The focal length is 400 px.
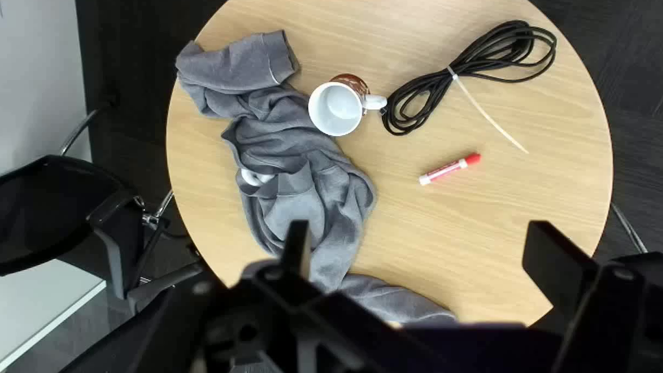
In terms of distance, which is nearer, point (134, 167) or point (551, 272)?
point (551, 272)

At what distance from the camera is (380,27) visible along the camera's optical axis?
69.0 centimetres

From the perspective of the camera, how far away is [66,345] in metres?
2.421

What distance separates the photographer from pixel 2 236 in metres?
1.290

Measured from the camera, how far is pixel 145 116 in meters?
1.699

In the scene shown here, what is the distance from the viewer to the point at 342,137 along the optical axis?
787 mm

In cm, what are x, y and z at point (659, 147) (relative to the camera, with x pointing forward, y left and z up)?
(132.7, -111.0, 13.2)

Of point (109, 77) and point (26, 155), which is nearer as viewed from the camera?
point (26, 155)

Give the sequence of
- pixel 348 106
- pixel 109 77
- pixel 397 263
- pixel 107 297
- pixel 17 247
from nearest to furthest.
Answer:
pixel 348 106 → pixel 397 263 → pixel 17 247 → pixel 109 77 → pixel 107 297

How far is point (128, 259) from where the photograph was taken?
132.2cm

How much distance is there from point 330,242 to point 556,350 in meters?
0.717

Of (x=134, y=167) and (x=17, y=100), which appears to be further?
(x=134, y=167)

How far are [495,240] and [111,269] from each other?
3.639 ft

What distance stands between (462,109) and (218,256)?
2.211 ft

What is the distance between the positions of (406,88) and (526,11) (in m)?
0.218

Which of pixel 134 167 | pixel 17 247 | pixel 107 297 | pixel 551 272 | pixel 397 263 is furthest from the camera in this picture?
pixel 107 297

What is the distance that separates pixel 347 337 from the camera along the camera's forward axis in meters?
0.083

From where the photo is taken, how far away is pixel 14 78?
140.4 cm

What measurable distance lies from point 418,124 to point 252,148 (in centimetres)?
31.0

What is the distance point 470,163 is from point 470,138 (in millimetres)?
46

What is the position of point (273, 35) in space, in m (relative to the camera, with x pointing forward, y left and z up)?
(0.730, 0.105, 0.274)

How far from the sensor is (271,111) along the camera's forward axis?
73.9 cm

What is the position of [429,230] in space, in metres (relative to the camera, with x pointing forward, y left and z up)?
(0.821, -0.203, -0.091)
